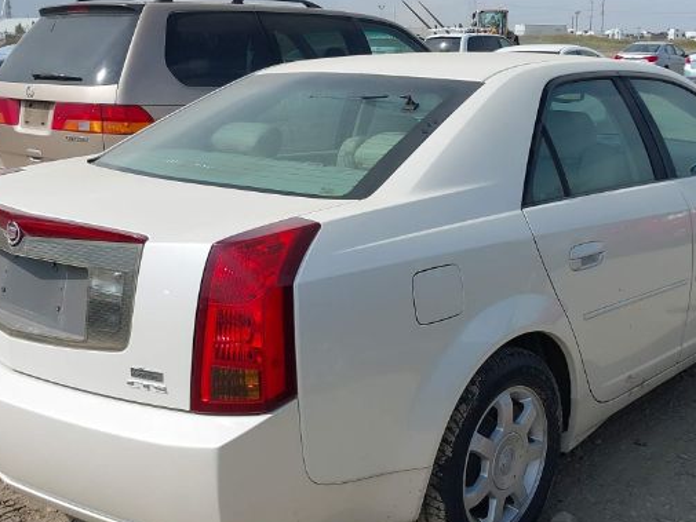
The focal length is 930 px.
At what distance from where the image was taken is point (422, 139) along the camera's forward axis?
2960mm

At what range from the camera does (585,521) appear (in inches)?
131

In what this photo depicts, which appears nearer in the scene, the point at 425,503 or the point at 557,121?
the point at 425,503

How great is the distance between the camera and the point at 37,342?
8.64 feet

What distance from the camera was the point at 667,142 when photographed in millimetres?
3928

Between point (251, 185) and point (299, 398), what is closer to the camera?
point (299, 398)

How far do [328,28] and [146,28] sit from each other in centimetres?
187

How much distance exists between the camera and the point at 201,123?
366 cm

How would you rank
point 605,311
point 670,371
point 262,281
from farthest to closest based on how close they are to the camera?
point 670,371 > point 605,311 > point 262,281

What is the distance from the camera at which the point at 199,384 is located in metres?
2.34

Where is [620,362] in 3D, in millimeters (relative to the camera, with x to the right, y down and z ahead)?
(1022, 382, 3478)

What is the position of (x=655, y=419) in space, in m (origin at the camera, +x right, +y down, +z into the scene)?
(1.39, 0.71, 4.18)

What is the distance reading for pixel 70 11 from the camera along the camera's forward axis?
22.1 ft

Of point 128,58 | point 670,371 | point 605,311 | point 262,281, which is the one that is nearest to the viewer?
point 262,281

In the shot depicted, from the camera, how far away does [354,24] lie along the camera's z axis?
7.93 metres

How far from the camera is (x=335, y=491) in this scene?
2.49 m

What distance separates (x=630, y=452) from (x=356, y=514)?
173 centimetres

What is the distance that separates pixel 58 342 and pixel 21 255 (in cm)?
32

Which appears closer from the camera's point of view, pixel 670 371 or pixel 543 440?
pixel 543 440

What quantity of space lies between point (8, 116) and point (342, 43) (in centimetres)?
272

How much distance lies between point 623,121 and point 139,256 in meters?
2.18

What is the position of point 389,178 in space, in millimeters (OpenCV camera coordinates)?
(124, -247, 2798)

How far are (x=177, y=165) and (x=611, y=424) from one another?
2244 millimetres
